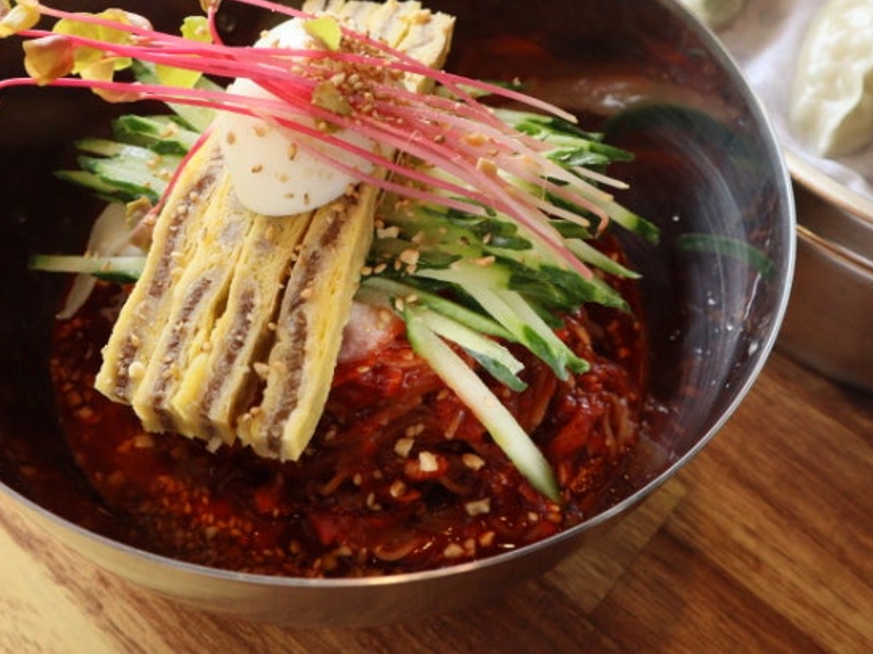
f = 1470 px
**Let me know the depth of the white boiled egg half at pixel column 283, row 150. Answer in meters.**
0.313

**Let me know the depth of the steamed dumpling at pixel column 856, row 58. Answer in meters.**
0.420

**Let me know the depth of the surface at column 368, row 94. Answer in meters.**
0.318

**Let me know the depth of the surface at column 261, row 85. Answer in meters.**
0.311

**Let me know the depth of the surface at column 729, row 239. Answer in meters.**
0.343

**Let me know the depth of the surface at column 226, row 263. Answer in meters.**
0.321

